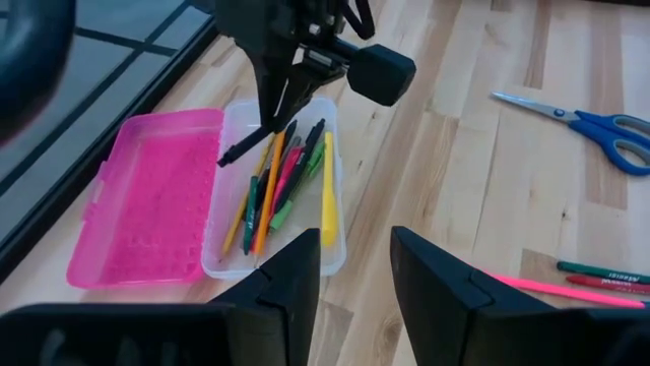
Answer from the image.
<question>Suppose the red crayon moved straight down the image without any sideways drift. Would it end up in the right half of the frame?
A: no
B: yes</question>
<answer>B: yes</answer>
<question>To bring the red crayon and the gripper together by moving only the red crayon, which way should it go in the camera view: right or left?
A: right
B: left</question>
<answer>B: left</answer>
